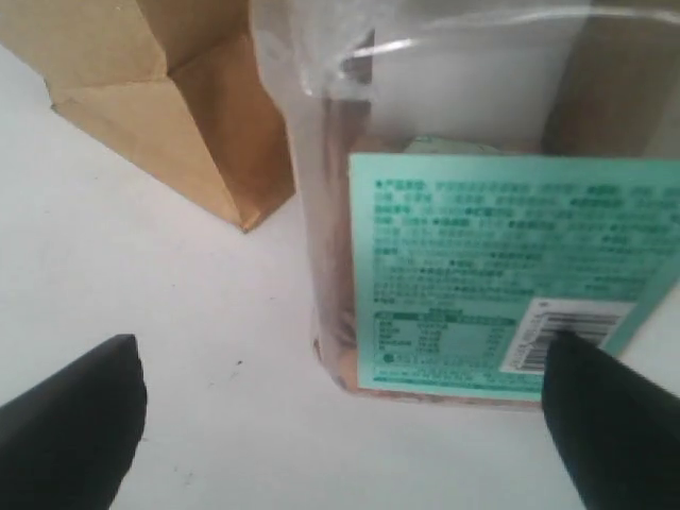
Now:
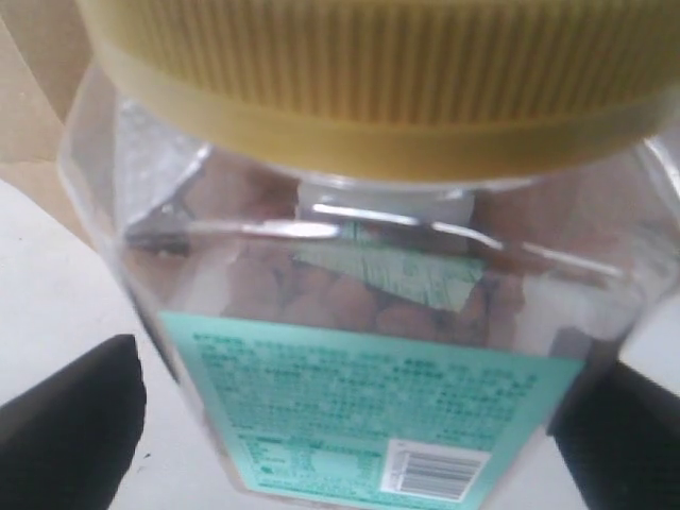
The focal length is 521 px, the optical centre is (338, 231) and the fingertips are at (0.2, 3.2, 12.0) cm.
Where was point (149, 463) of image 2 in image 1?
[240, 371]
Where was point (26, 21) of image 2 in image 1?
out of view
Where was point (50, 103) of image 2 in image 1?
[144, 17]
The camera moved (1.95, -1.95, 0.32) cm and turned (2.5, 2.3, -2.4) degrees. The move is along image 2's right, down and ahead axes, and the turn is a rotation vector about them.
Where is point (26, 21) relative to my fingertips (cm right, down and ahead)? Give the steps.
Same point in image 1: out of view, so can't triangulate
Depth ≈ 15.4 cm
Right of the camera ≈ -9.1 cm
Down from the camera ≈ -6.1 cm
From the fingertips = (right, down, depth) - fingertips = (-9.1, -6.1, 15.4) - (0.2, 3.2, 12.0) = (-9.3, -9.3, 3.4) cm
Between the fingers? no
